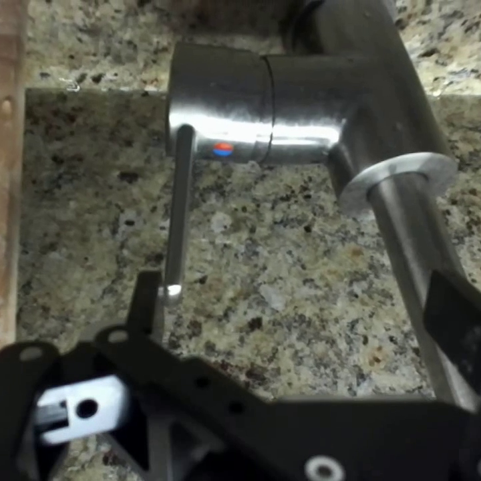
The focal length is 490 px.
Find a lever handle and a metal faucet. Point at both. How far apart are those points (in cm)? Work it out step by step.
Lever handle: at (186, 135), depth ≈ 19.5 cm
Metal faucet: at (323, 104), depth ≈ 19.9 cm
Difference in the image plane ≈ 5.7 cm
Depth difference = 19.9 - 19.5 = 0.4 cm
Straight-line distance = √(difference in the image plane² + depth difference²) = √(5.7² + 0.4²) = 5.7 cm
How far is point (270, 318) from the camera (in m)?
0.22
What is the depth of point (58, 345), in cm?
20.8
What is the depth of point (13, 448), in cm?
8.1
